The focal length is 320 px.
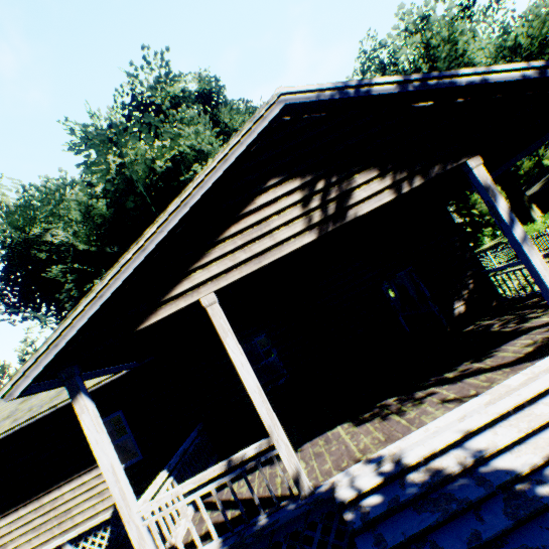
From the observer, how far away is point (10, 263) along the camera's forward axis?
17769 mm

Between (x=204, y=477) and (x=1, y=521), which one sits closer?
(x=204, y=477)

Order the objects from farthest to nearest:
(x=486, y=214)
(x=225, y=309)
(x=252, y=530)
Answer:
1. (x=486, y=214)
2. (x=225, y=309)
3. (x=252, y=530)

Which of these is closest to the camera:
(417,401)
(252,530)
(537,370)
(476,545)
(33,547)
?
(476,545)

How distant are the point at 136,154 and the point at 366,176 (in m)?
18.7

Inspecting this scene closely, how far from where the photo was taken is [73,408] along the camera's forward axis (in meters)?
9.51

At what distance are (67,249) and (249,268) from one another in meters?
19.3

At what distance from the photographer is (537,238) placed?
19.4 metres

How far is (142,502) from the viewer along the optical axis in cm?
495

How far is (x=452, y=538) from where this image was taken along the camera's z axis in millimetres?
3657

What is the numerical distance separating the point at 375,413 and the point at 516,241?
13.4 feet

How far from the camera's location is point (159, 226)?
476 centimetres

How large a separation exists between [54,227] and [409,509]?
20597mm

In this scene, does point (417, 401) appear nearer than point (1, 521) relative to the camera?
Yes

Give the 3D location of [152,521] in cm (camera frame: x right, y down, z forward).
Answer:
(-184, 371, 461)

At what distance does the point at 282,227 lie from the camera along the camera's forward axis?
17.7 ft

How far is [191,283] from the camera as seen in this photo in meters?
5.20

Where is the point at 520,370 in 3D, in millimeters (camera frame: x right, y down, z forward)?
(4106, 1606, 5410)

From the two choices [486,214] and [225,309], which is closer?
[225,309]

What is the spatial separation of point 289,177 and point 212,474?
4.90 meters

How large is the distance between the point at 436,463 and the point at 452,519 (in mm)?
799

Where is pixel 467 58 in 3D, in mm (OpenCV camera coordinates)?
(19291, -21523, 33957)

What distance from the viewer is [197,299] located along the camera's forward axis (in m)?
5.16
